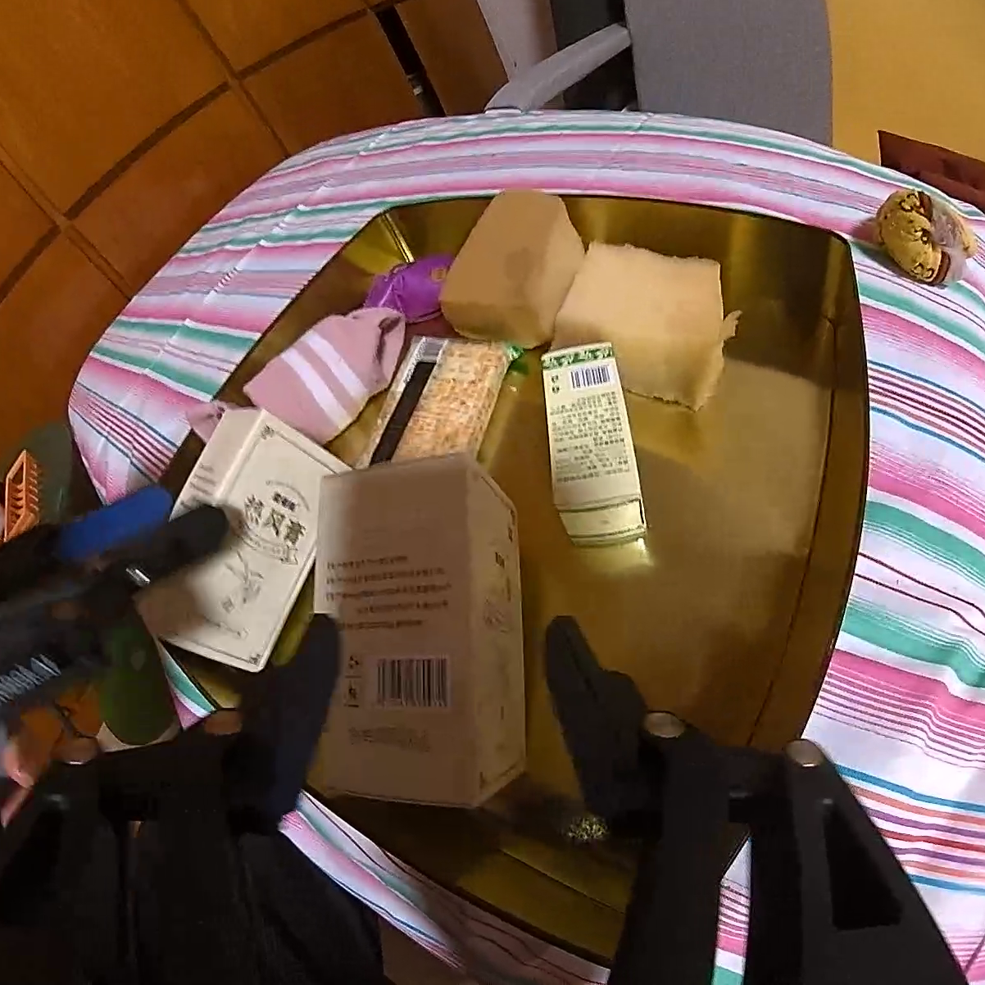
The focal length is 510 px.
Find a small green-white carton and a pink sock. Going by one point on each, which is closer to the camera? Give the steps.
Small green-white carton: at (592, 445), depth ≈ 16.7 cm
Pink sock: at (326, 371), depth ≈ 23.3 cm
Comparison: 16.7 < 23.3
Closer to the camera: small green-white carton
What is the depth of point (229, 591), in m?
0.172
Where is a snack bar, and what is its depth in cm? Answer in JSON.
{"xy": [453, 400], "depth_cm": 21.6}
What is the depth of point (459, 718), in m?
0.114
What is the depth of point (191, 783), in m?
0.060
